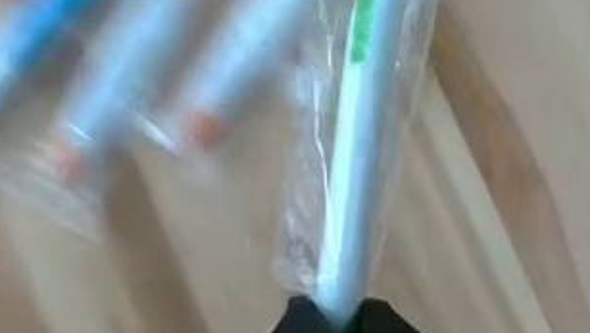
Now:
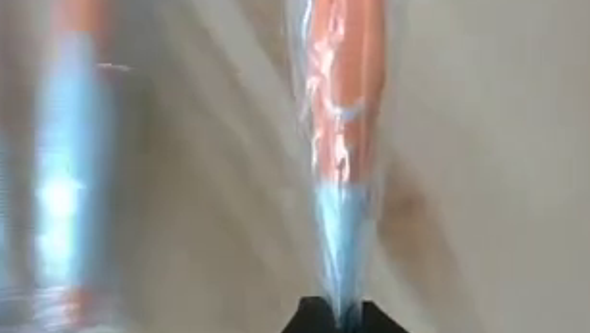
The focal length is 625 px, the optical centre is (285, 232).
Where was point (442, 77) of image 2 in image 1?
[585, 68]
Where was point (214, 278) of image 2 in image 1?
hidden
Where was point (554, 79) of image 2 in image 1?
out of view
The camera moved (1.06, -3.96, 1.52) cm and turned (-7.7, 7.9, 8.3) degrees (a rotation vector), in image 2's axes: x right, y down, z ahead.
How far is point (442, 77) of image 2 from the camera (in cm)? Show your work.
Match in image 1: (585, 68)
Lens distortion: small
With the camera's turn undone = (585, 68) rotated by (7.7, -7.9, -8.3) degrees = (465, -50)
Parallax in y = -50 - 77 = -127 px
Pixels from centre = -50 - 232 = -282 px
Depth = (focal length · move down - pixels from centre · move ahead) / parallax = (625 · (-3.96) - (-282) · 1.52) / (-127) = (-2475 - (-428.64)) / (-127) = -2046.36 / (-127) = 16.1 cm
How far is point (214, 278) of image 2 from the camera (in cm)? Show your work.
Match in image 1: hidden, so can't triangulate
Estimated depth ≈ 15.9 cm
